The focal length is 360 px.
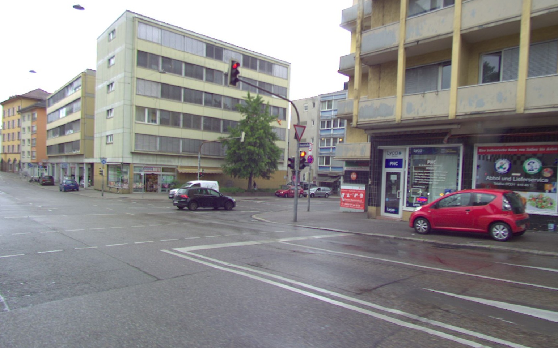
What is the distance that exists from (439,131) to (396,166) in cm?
289

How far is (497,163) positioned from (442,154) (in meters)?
2.07

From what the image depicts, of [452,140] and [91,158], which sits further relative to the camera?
[91,158]

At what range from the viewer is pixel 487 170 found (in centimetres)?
1457

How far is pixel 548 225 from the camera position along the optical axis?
1190cm

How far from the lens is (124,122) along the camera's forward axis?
1560 inches

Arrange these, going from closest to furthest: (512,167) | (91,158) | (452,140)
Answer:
(512,167), (452,140), (91,158)

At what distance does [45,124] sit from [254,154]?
206 feet

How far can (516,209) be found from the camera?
10120 mm

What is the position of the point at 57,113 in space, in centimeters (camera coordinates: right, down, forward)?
(-3949, -1051, 6500)

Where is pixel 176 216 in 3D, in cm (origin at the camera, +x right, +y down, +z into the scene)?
(-528, 214, 1863)

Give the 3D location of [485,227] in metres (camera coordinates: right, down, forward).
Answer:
(6.01, 1.53, 10.45)

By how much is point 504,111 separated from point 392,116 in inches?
157

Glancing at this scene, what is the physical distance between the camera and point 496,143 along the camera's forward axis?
13105 mm

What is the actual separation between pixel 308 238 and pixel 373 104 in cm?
688

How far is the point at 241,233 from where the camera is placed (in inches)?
477

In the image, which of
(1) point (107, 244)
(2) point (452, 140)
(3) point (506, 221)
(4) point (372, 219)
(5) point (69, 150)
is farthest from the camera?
(5) point (69, 150)

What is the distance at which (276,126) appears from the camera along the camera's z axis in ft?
175

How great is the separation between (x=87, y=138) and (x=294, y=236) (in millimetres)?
49583

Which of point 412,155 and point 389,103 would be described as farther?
point 412,155

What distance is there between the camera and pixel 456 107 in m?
12.6

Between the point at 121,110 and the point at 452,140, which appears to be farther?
the point at 121,110

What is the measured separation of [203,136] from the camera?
4547 centimetres
